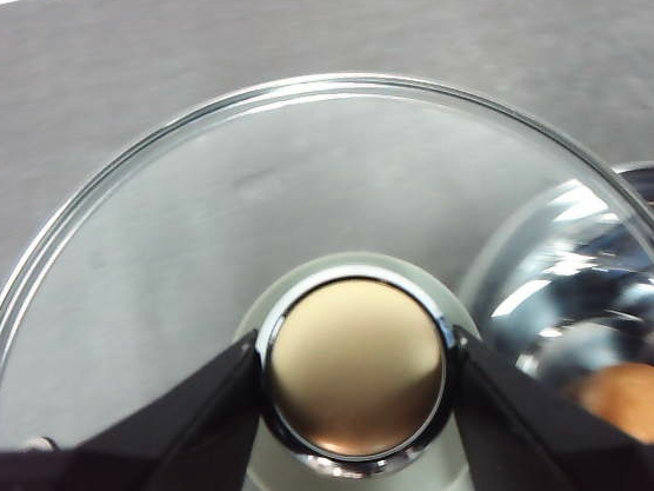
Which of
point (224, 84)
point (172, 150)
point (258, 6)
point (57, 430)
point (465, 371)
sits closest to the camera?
point (465, 371)

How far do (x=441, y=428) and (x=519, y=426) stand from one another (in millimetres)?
28

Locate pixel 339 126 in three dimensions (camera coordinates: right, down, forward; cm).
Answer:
(1.0, -10.0, 44.6)

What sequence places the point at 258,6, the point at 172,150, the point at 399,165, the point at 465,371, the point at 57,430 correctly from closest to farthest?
1. the point at 465,371
2. the point at 172,150
3. the point at 57,430
4. the point at 399,165
5. the point at 258,6

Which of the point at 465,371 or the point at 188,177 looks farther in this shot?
the point at 188,177

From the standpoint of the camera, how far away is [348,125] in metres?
0.445

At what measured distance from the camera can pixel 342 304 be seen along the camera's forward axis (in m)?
0.115

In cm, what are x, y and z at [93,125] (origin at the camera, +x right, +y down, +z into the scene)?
(-19.8, -10.2, 46.7)

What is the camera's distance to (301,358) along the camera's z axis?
0.112 m

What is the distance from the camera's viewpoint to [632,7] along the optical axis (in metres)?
0.483

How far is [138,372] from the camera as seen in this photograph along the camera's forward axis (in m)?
0.377

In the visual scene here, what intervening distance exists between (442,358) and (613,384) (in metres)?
0.220

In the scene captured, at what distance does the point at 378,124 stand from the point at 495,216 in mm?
124

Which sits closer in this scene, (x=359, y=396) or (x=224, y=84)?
(x=359, y=396)

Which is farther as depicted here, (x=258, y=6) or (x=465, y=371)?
(x=258, y=6)

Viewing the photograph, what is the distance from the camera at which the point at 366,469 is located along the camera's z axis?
10.7 cm

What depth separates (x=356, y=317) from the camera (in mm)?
114

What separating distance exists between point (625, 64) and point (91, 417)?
20.00 inches

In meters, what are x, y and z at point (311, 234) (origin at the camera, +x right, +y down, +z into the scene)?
(-0.012, -0.008, 0.419)

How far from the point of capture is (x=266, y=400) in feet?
0.376

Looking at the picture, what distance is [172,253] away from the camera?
0.415m

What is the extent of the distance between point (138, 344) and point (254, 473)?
0.921ft

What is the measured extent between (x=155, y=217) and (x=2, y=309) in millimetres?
271
